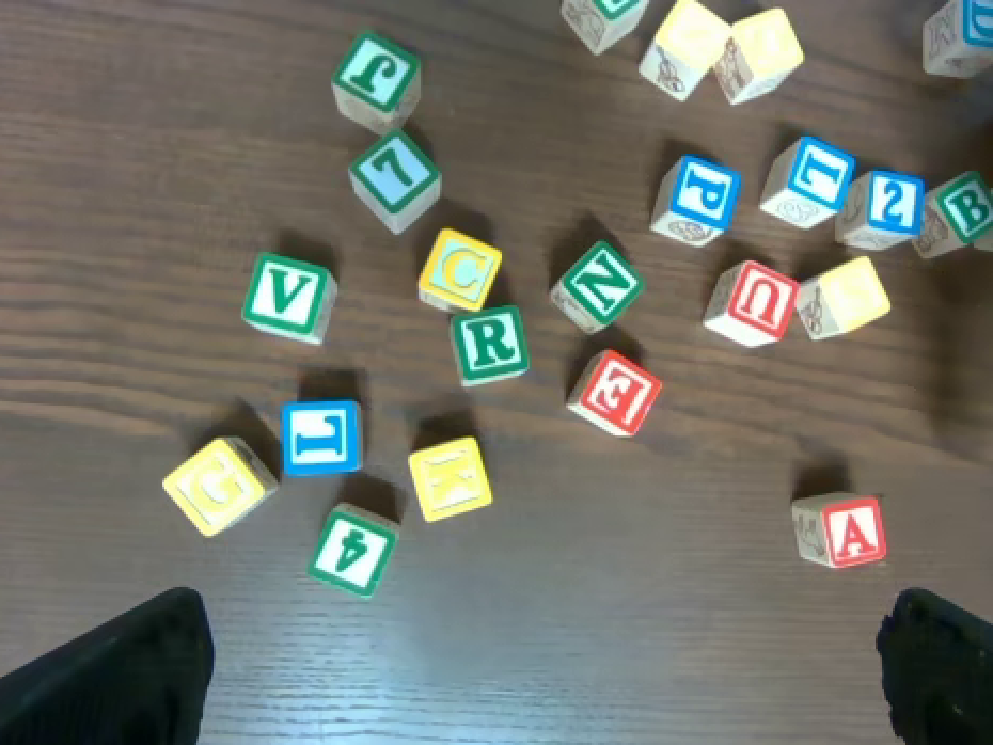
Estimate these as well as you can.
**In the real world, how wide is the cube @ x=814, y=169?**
~1.6 inches

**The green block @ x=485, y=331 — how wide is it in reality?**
~1.2 inches

